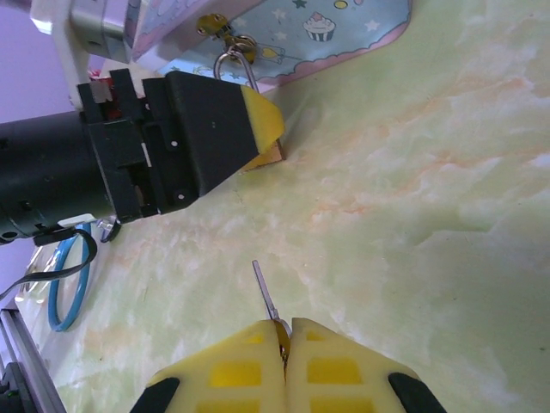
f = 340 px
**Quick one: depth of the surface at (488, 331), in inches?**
4.4 inches.

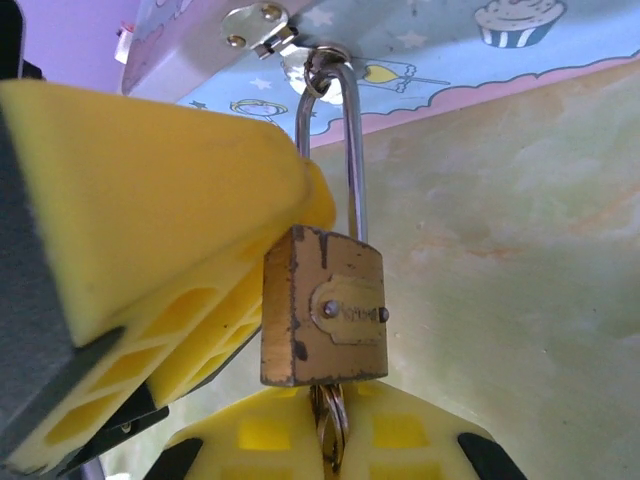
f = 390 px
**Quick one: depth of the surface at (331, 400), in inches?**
2.9 inches.

